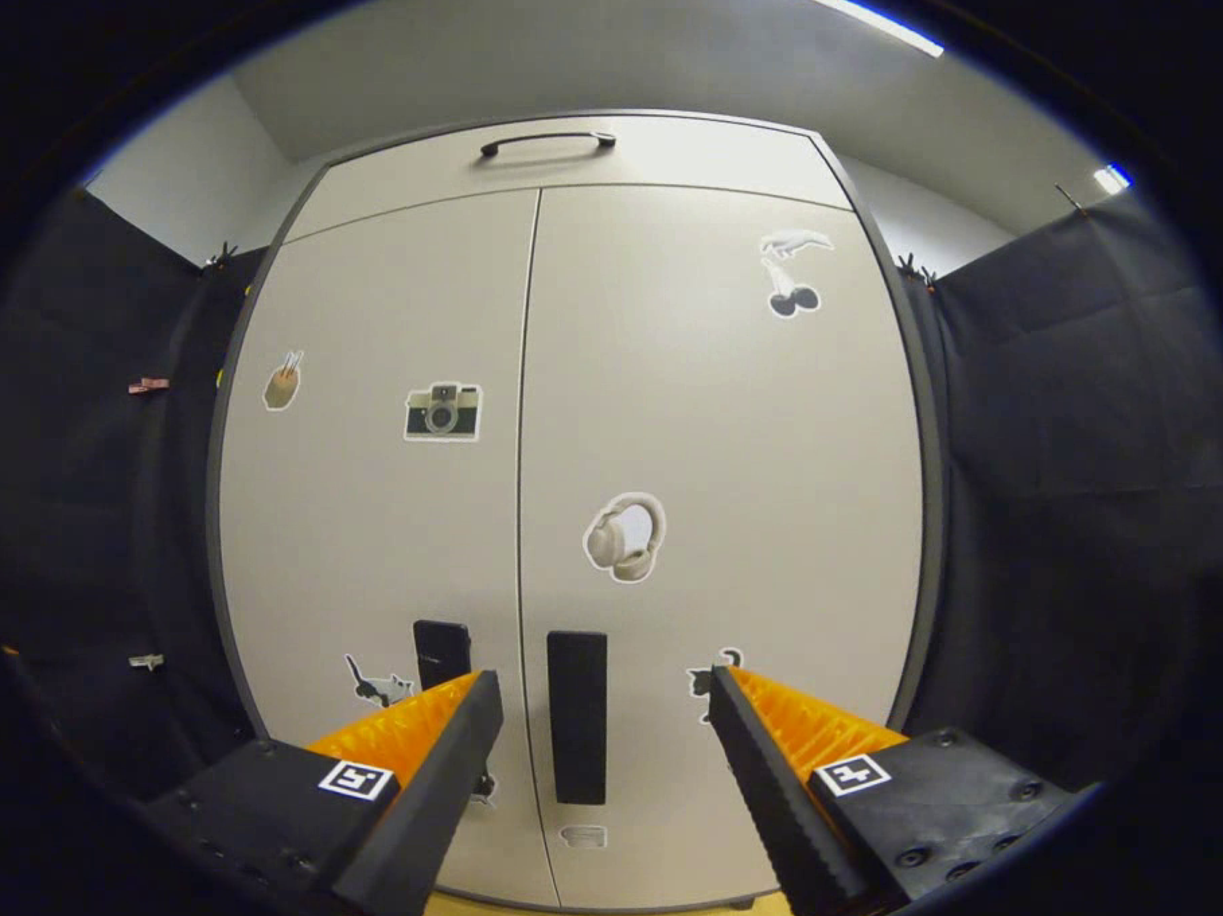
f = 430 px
Please determine how far apart the headphone sticker near (627, 529) and the dark handle near (573, 647) are. (Unit: centimetres)
Answer:
8.3cm.
Would you mind estimating how wide the headphone sticker near (627, 529) is, in centimetres?
Answer:
4.1cm.
